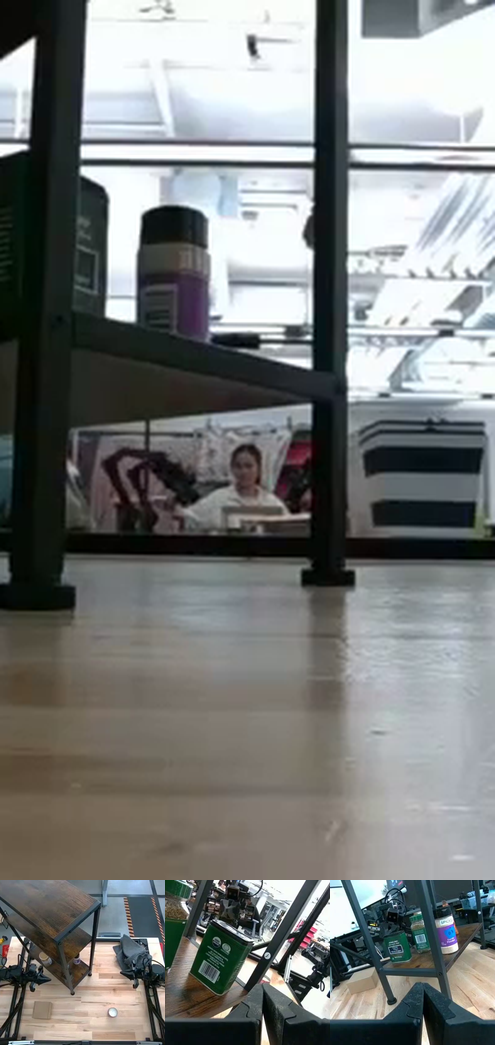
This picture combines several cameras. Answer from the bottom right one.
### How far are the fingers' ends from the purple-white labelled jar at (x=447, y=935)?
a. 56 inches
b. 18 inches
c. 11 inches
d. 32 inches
c.

